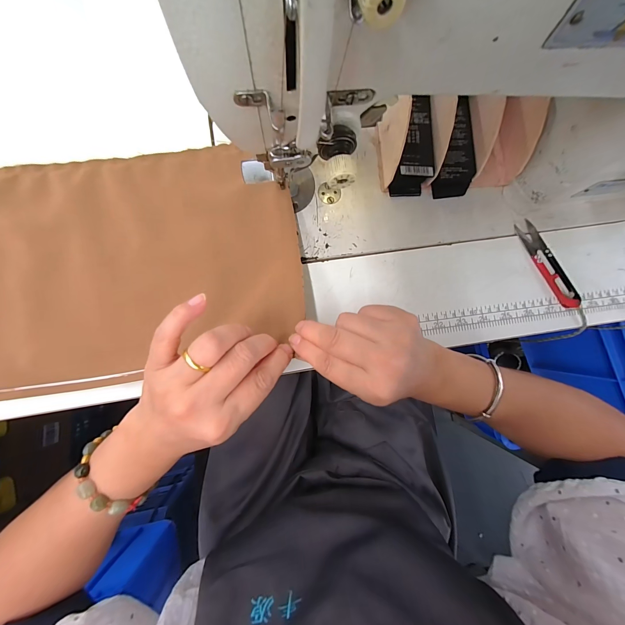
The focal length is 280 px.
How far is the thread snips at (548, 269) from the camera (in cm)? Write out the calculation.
Edges: (525, 221), (580, 307)
Physical size ~ 11.2 cm
Size in the image = sqrt((580 - 525)**2 + (307 - 221)**2) = 102 px
Depth = focal length * physical size / size in the image = 280 * 11.2 / 102 = 30.7 cm
